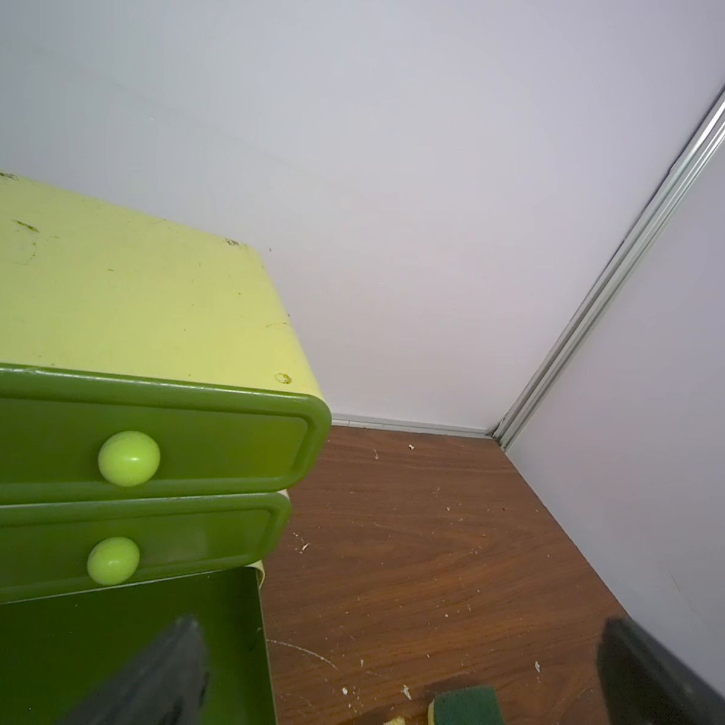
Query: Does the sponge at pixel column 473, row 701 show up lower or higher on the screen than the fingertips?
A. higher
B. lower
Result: B
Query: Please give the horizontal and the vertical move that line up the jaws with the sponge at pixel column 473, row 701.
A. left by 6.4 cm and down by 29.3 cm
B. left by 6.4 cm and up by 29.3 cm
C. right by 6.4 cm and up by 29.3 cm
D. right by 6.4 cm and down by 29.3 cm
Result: D
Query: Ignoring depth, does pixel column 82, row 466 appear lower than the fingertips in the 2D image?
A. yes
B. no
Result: B
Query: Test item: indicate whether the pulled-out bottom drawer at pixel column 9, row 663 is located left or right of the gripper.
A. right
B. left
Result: B
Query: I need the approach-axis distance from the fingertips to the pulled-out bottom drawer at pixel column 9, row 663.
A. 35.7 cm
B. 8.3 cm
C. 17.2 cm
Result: B
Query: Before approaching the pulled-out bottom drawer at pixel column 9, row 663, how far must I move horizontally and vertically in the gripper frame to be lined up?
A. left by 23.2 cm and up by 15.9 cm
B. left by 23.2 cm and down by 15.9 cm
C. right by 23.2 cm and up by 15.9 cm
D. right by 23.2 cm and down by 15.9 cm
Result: B
